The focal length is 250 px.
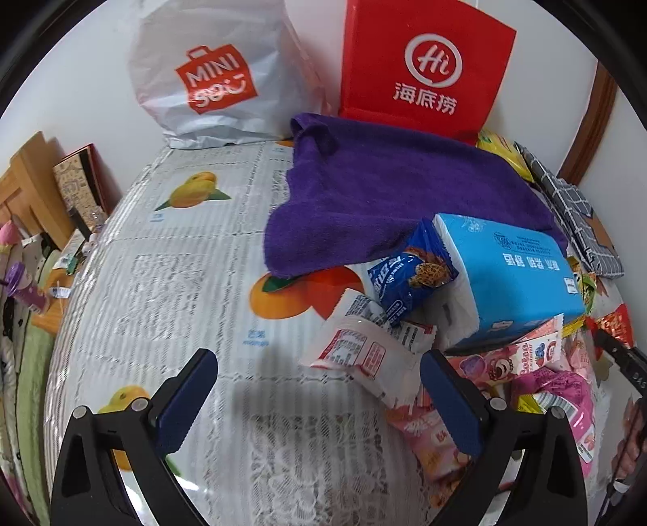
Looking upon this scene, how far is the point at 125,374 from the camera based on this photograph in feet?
0.418

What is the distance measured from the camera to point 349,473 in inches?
4.27

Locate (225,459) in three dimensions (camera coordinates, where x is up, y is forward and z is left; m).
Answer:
(-0.102, 0.109, 0.054)

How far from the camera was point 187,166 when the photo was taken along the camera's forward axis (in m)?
0.263

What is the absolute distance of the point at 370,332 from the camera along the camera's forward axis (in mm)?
141

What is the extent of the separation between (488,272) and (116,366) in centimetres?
25.9

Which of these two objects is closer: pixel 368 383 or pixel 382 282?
pixel 368 383

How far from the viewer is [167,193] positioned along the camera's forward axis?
0.233m

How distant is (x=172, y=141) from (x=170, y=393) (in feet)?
1.196

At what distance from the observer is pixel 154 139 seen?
381mm

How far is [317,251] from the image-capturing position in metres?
0.173

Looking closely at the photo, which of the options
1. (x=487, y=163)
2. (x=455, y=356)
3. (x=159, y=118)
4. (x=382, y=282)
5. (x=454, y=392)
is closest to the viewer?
(x=454, y=392)

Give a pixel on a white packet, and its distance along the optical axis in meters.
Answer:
[360,356], 0.130 meters

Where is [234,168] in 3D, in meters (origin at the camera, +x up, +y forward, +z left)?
(0.132, 0.259, 0.100)

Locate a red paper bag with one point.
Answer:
[425,69]

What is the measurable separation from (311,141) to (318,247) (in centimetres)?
13.9

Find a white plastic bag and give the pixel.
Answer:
(210, 77)

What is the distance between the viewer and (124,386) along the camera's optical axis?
0.122 m

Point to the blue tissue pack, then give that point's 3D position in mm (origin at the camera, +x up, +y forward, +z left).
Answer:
(514, 275), at (4, 123, -124)

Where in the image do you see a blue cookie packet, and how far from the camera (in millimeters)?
[413, 275], 149 millimeters

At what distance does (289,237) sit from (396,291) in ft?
0.259

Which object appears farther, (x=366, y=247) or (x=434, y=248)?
(x=366, y=247)

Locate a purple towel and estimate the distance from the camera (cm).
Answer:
[388, 194], 24.1 cm
